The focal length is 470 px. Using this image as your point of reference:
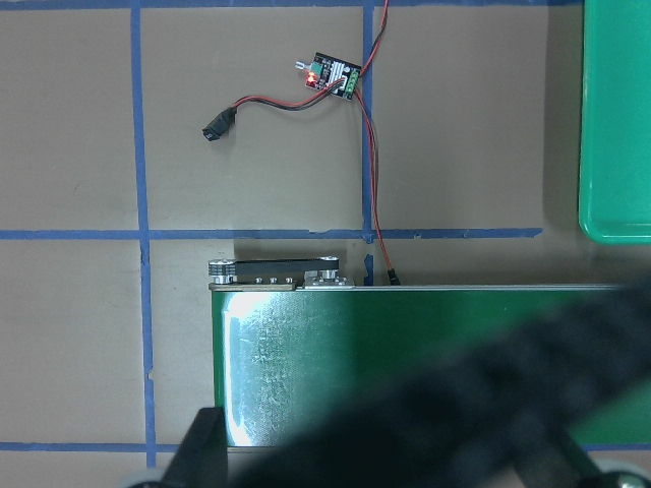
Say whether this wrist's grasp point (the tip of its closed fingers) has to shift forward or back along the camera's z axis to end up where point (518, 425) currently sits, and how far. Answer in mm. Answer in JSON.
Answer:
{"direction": "back", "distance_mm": 20}

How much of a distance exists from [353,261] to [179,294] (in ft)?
0.629

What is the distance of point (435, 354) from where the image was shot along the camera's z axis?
1.449 ft

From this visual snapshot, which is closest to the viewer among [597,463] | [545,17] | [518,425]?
[518,425]

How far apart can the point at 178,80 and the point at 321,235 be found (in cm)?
22.1

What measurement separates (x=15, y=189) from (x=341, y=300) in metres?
0.371

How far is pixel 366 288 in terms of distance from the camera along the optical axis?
1.440ft

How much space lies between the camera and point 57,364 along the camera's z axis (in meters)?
0.520

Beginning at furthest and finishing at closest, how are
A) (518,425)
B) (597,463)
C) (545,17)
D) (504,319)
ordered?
(597,463), (545,17), (504,319), (518,425)

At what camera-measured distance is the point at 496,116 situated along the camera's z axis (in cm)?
49.4

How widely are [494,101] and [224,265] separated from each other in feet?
1.064

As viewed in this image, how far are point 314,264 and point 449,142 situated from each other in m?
0.193

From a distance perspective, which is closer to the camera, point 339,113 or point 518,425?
point 518,425

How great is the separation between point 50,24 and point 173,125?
0.164 metres

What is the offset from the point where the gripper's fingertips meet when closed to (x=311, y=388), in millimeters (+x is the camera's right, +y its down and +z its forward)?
(-28, 78, 285)

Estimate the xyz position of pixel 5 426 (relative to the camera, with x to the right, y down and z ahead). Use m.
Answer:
(-0.362, 0.203, 0.526)

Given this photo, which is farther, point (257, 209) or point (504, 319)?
point (257, 209)

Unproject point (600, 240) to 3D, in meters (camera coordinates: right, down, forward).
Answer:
(0.276, -0.006, 0.478)

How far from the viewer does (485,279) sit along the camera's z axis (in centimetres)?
50.8

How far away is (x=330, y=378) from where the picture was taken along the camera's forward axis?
0.444 metres

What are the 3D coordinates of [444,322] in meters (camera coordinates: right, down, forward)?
(0.107, 0.071, 0.439)

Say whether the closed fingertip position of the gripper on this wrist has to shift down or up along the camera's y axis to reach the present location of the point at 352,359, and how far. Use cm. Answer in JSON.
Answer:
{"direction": "down", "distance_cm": 4.9}

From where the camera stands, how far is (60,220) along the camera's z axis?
0.507 m

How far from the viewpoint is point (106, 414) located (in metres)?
0.524

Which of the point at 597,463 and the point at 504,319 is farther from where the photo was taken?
the point at 597,463

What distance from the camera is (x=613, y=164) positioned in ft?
1.625

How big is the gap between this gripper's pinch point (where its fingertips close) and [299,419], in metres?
0.309
